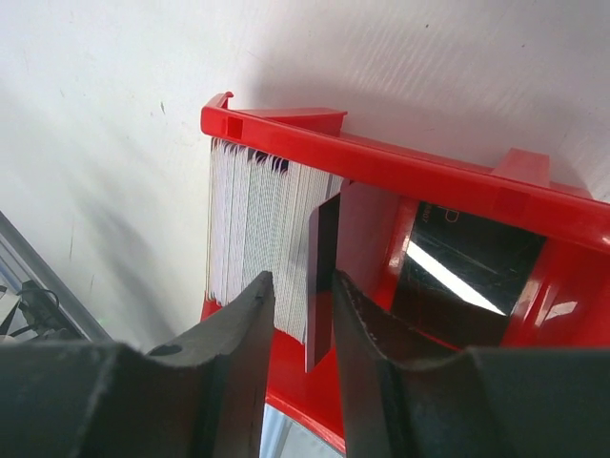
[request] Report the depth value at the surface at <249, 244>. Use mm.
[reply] 158 mm
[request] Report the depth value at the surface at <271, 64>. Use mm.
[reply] 200 mm
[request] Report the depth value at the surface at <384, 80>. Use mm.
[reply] 171 mm
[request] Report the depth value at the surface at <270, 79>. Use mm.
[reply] 203 mm
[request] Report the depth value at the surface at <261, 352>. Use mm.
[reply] 100 mm
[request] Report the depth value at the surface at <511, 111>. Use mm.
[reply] 148 mm
